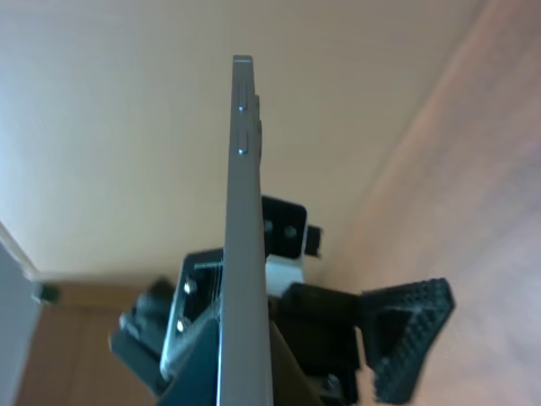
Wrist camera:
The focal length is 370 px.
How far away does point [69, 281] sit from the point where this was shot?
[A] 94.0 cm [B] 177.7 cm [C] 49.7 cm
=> [A] 94.0 cm
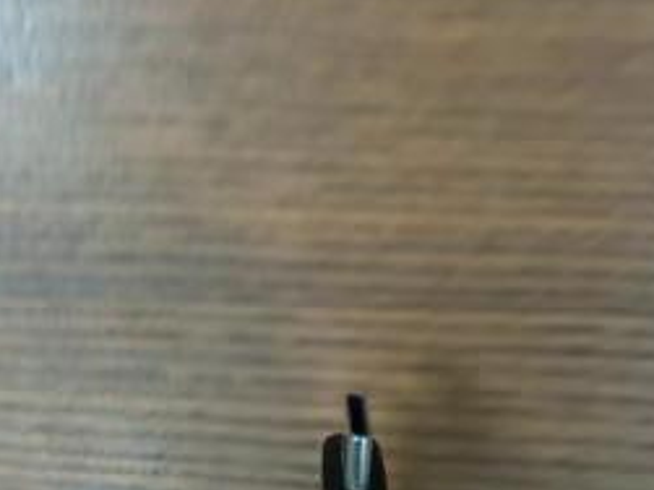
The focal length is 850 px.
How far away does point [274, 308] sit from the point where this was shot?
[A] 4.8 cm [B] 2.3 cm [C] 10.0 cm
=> [C] 10.0 cm
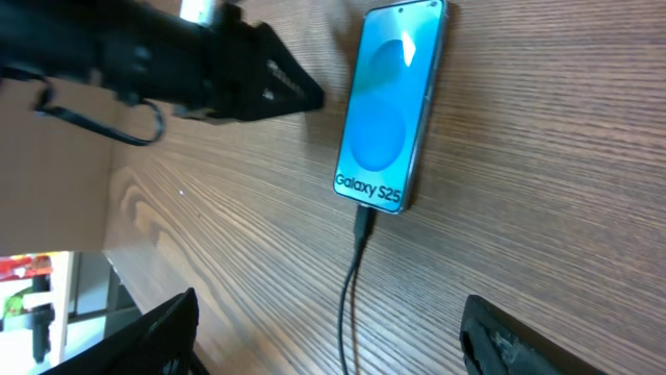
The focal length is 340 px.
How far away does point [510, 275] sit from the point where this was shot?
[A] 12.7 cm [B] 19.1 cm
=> [B] 19.1 cm
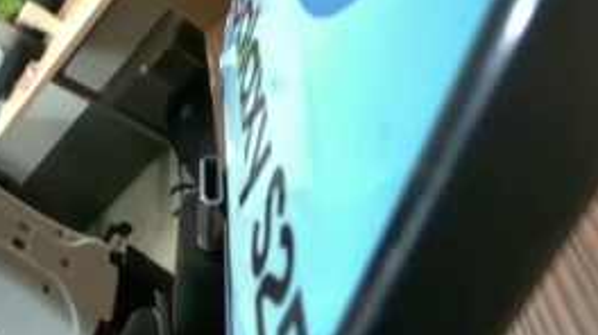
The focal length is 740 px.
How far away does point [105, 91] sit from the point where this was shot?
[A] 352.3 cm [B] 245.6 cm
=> [B] 245.6 cm
